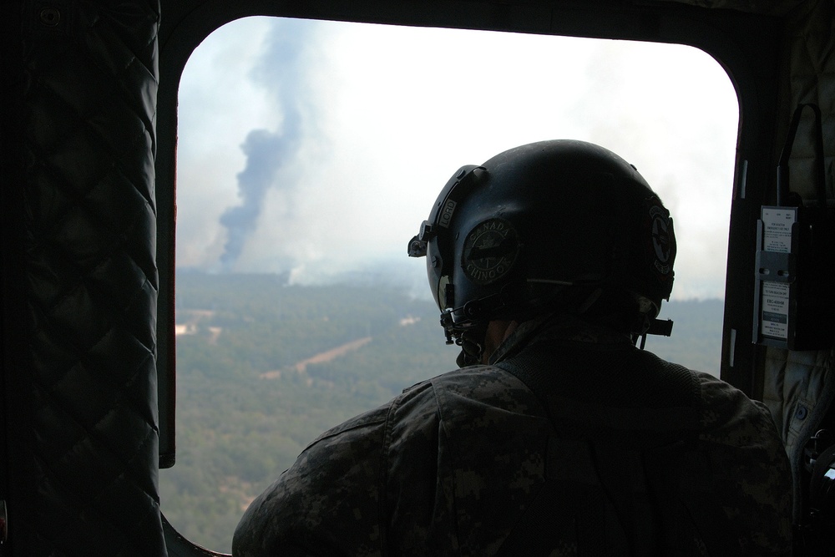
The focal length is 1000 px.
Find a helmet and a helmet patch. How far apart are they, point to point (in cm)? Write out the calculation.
Helmet: pixel (544, 235), depth ≈ 108.1 cm
Helmet patch: pixel (662, 240), depth ≈ 112.6 cm
Difference across the image ≈ 13.9 cm
Depth difference = 112.6 - 108.1 = 4.5 cm
Distance = sqrt(difference across the image^2 + depth difference^2) = sqrt(13.9^2 + 4.5^2) = 14.6 cm
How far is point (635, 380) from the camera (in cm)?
98.8
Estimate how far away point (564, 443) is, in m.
0.933
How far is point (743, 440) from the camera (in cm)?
99.9
